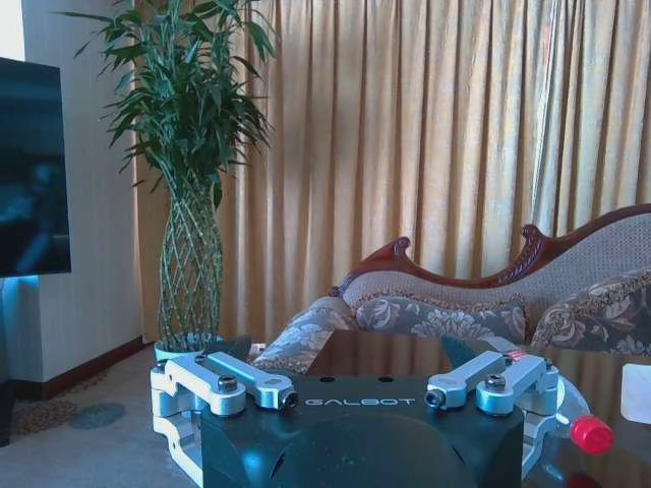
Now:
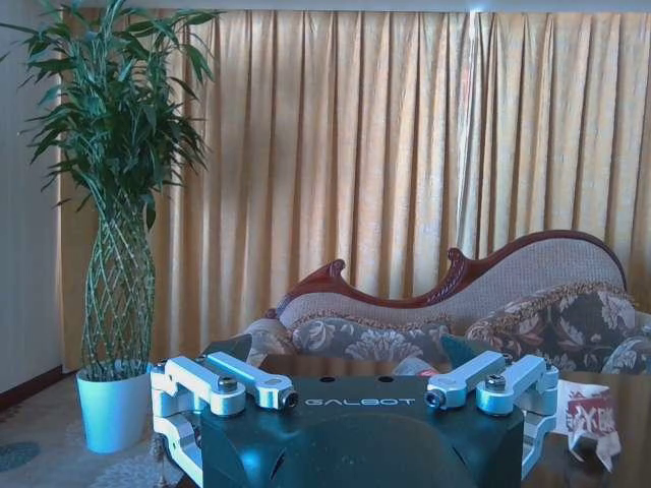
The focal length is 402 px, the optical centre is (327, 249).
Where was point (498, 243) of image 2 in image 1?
[580, 220]
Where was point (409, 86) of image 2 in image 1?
[480, 51]
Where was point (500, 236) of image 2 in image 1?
[583, 212]
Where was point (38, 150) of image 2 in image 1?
[115, 135]
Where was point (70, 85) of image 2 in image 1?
[142, 70]
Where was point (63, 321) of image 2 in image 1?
[141, 296]
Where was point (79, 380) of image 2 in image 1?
[157, 350]
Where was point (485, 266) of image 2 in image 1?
[566, 244]
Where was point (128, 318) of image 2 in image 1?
[198, 294]
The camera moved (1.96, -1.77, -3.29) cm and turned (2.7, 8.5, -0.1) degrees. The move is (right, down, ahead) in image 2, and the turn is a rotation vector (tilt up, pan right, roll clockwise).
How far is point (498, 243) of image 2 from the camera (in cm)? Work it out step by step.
In image 1: (580, 220)
Lens distortion: small
Corrected for the turn = (580, 220) rotated by (-2.7, -8.5, 0.1) degrees = (503, 241)
Shift in x = 503 - 498 = 5 px, too small to triangulate
Estimated depth ≈ 242.8 cm
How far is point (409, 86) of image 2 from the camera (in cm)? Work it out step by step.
In image 1: (480, 51)
Lens distortion: small
Corrected for the turn = (480, 51) rotated by (-2.7, -8.5, 0.1) degrees = (413, 82)
Shift in x = 413 - 409 = 4 px, too small to triangulate
Estimated depth ≈ 239.5 cm
